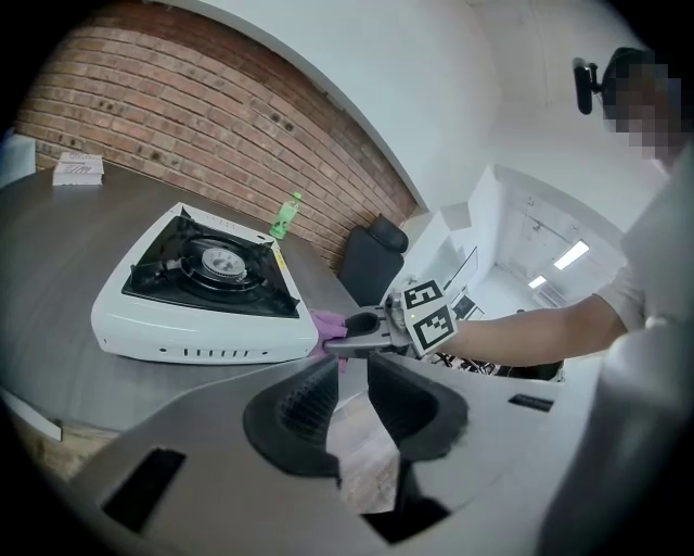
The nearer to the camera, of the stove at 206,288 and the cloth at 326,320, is the stove.
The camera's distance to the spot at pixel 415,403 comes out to 6.3 cm.
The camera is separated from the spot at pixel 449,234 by 146.8 cm.
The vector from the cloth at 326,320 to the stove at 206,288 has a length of 16.8 cm.
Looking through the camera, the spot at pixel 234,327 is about 15.0 cm away.
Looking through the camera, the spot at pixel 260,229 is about 64.3 cm away.
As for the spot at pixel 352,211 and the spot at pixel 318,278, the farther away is the spot at pixel 352,211.
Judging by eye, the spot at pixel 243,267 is 23.6 cm from the camera.
